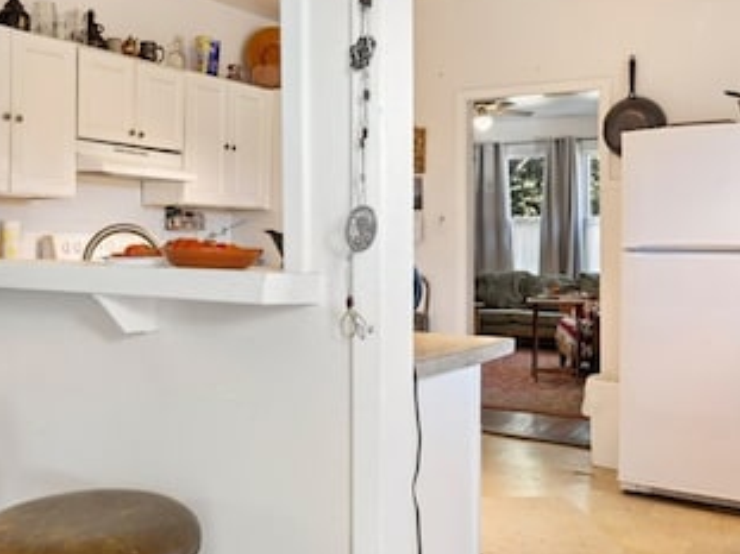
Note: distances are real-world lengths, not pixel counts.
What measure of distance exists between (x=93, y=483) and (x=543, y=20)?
367cm

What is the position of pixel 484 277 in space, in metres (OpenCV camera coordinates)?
(1.18, -0.01, 8.79)

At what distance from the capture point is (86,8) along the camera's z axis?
3.85 meters

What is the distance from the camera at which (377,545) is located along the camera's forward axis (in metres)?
1.53

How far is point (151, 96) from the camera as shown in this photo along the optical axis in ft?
12.8

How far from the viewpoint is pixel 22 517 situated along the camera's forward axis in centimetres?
146

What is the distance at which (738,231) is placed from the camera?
12.1ft

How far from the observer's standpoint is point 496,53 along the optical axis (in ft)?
15.6

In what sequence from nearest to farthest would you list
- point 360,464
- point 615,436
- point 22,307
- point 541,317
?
point 360,464 < point 22,307 < point 615,436 < point 541,317

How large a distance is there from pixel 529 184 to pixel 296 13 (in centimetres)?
831

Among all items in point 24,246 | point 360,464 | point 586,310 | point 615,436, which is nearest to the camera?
point 360,464

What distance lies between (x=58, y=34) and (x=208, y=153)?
1048 millimetres

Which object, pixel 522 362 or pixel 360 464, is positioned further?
pixel 522 362

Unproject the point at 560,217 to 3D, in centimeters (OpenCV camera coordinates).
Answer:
(208, -67, 931)

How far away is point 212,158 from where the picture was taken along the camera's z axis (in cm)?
437

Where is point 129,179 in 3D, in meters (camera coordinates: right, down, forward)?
(-1.25, -0.51, 4.15)

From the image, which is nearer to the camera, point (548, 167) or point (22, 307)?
point (22, 307)

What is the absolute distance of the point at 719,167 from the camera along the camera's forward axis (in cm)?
369

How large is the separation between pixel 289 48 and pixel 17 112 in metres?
2.14

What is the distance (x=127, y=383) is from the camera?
6.01ft

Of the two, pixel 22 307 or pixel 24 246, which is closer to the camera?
pixel 22 307

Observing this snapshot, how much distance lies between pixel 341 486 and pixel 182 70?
311 cm

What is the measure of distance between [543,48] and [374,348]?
3.53 m
